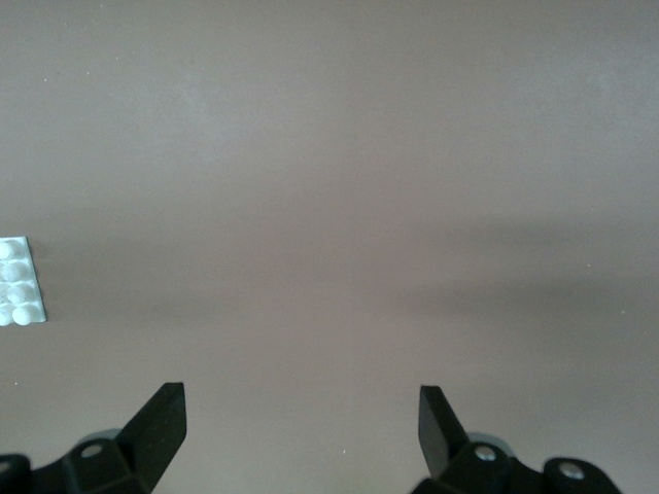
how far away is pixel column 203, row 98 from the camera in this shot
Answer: From the viewpoint of this photo, pixel column 203, row 98 is 49.2 cm away.
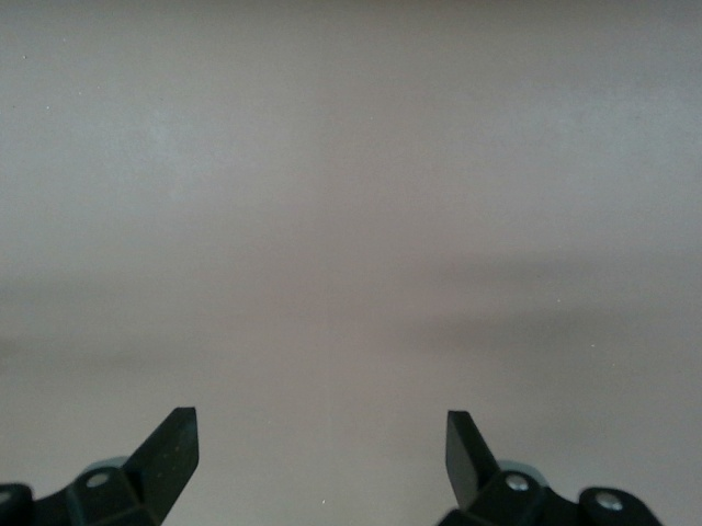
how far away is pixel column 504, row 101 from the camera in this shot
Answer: From the viewpoint of this photo, pixel column 504, row 101 is 50.2 cm away.
